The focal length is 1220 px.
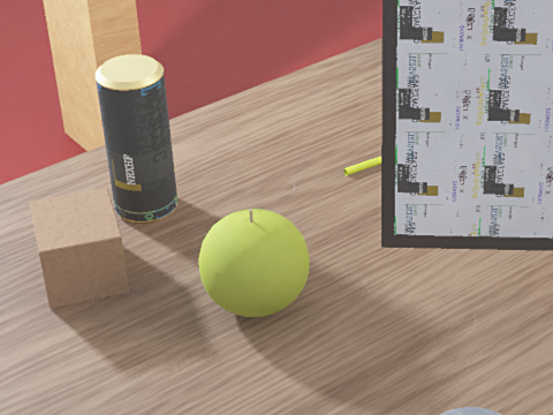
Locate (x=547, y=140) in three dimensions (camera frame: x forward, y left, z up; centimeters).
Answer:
(75.1, -16.9, 4.2)

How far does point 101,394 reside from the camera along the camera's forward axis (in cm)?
85.8

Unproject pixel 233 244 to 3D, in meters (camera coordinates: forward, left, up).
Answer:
(0.876, 0.031, -0.027)

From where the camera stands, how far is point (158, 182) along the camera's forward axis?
3.283 feet

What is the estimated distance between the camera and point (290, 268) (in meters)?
0.879

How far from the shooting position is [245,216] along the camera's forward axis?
896 millimetres

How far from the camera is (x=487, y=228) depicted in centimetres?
79.5

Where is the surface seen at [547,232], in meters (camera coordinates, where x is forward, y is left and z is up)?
(0.792, -0.178, -0.016)

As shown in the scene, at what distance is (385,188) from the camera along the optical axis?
0.785 meters

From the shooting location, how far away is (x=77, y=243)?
913 mm

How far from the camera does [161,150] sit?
3.242 feet

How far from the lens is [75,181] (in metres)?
1.079
